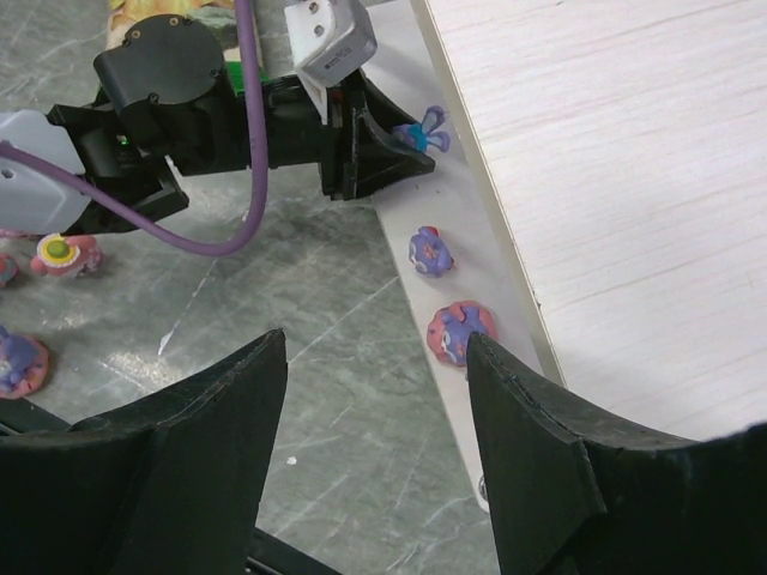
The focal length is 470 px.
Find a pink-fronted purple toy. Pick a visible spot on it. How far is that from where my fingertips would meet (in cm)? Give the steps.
Where the fingertips would meet: at (375, 343), depth ≈ 14.9 cm
Pink-fronted purple toy: at (451, 326), depth ≈ 39.4 cm
Ahead = object depth − fingertip depth = 39.4 − 14.9 = 24.5 cm
Right of the fingertips ≈ 5.4 cm
Down from the fingertips ≈ 1.6 cm
Straight-line distance = √(ahead² + right² + down²) = √(24.5² + 5.4² + 1.6²) = 25.1 cm
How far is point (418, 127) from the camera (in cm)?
39.3
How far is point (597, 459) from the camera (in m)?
0.054
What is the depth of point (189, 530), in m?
0.080
